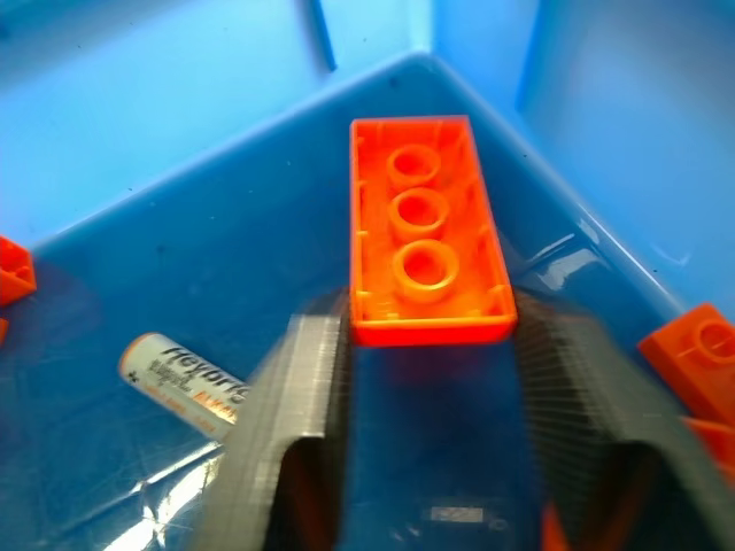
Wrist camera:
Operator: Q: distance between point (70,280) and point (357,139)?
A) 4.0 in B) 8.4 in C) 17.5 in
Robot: A
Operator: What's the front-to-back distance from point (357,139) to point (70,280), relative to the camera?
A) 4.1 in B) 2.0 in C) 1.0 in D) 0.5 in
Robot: C
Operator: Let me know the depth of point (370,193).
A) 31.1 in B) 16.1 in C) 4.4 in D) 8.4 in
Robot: C
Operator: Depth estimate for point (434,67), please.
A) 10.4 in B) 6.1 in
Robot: B
